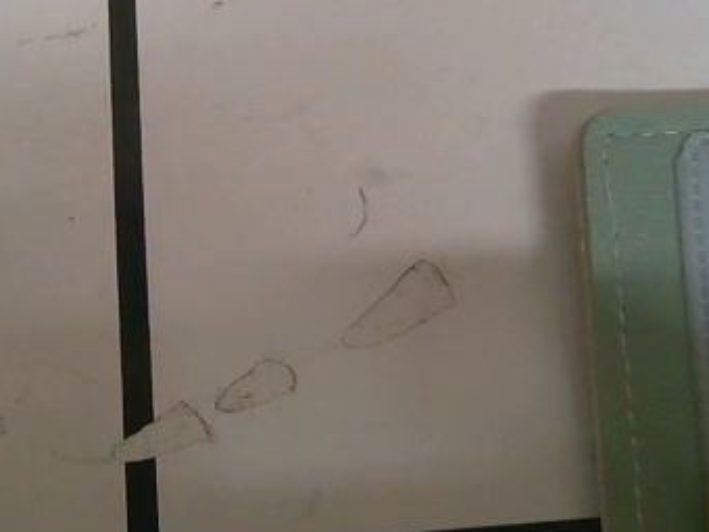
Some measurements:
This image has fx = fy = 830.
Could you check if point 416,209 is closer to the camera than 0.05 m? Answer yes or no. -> no
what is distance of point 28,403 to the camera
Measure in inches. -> 4.1 in
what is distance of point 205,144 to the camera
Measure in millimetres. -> 109 mm
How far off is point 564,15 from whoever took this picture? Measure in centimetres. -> 11.3 cm
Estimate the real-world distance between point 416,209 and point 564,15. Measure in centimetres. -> 3.4 cm
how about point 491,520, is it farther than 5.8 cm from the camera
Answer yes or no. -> yes
